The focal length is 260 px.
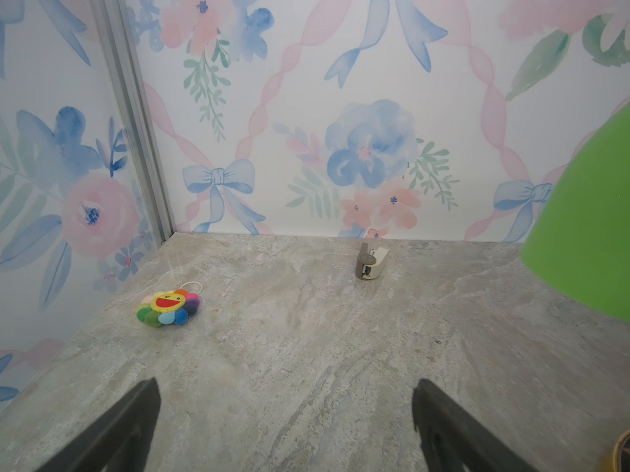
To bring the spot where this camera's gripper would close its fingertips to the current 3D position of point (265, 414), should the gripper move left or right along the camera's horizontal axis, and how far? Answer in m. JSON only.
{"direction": "left", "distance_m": 0.032}

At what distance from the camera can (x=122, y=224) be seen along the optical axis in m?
0.418

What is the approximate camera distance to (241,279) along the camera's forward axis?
38.1 centimetres

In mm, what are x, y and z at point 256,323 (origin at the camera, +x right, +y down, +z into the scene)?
(-72, 99, 311)

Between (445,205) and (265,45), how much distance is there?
0.398 metres

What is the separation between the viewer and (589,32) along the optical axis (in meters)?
0.415

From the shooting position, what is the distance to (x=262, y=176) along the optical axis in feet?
1.610

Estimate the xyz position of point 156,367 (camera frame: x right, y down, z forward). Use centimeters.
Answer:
(-16.3, 12.6, 25.1)

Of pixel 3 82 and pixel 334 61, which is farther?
pixel 334 61

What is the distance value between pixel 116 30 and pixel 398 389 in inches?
22.90

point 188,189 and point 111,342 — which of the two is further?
point 188,189

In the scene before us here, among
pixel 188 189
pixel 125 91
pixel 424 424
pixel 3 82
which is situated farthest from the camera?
pixel 188 189

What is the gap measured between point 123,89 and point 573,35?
0.662m

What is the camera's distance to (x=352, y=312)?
13.17 inches

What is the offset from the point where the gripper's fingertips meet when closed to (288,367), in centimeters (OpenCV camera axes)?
(-1.7, 7.1, 17.1)

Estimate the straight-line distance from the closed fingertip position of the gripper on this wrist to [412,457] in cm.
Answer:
17.4

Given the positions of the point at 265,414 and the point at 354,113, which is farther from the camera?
the point at 354,113

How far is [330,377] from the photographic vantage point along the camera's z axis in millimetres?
258

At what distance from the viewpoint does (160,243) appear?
0.517 meters

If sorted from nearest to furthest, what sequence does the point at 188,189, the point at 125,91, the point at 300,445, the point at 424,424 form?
the point at 424,424 → the point at 300,445 → the point at 125,91 → the point at 188,189

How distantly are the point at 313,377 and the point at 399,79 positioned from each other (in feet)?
1.365

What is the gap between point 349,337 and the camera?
0.302 m

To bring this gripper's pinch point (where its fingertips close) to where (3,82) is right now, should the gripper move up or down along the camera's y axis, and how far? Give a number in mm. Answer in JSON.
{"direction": "up", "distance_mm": 205}

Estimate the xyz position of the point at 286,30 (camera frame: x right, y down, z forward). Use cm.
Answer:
(-4.6, -28.9, 40.2)

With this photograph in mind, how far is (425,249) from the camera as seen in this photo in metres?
0.473

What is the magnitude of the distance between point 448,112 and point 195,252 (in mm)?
466

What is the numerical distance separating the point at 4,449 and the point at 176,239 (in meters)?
0.330
